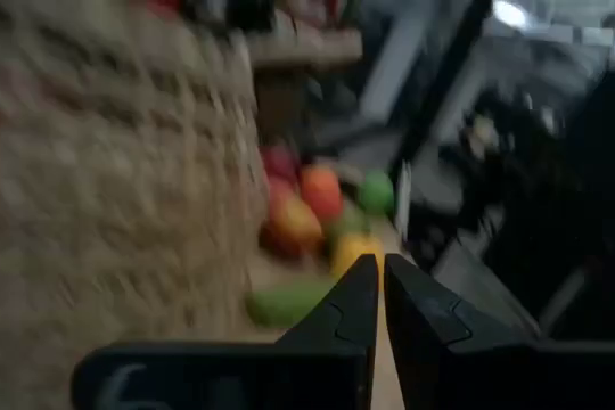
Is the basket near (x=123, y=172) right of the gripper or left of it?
left
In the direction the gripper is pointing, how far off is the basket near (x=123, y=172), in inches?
about 3.2 in
